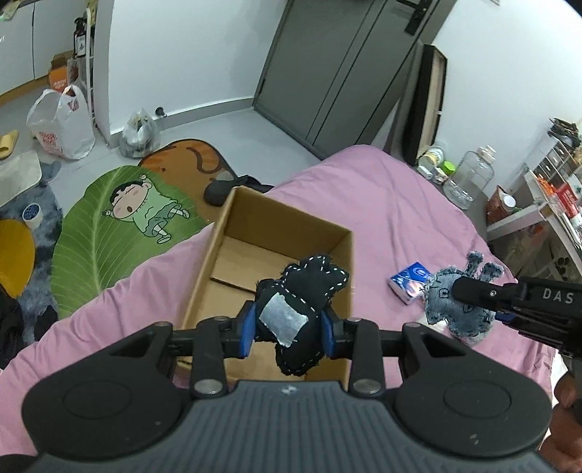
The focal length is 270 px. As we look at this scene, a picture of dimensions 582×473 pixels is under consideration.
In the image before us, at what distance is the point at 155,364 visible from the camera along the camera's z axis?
0.066m

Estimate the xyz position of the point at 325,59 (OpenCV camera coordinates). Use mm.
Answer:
(184, -893, 1097)

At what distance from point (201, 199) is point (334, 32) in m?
0.997

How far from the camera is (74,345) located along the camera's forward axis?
0.701 ft

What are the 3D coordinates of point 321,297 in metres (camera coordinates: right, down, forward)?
(0.017, 0.028, 0.135)

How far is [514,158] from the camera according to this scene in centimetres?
76.5

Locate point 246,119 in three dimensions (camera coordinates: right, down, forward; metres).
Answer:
(-0.236, -0.696, 1.419)

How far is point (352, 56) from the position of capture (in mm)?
1013

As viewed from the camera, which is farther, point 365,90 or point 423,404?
point 365,90

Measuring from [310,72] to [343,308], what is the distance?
4.302ft

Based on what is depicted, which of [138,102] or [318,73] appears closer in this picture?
[138,102]

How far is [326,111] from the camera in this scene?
125.6 centimetres

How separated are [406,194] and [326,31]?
3.303 feet

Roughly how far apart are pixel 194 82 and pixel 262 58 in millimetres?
441

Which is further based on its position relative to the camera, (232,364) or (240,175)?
(240,175)

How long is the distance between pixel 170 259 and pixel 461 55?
1.189 m

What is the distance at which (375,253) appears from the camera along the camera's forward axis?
0.443 meters

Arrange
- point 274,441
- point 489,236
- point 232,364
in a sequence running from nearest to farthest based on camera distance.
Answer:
point 274,441, point 232,364, point 489,236

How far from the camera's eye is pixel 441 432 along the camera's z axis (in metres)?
0.039

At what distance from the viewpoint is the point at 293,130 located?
4.725 feet

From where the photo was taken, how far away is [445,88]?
83.4cm

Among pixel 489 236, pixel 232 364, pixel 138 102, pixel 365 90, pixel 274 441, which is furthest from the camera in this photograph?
pixel 365 90

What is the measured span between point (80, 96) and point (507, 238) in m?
1.760
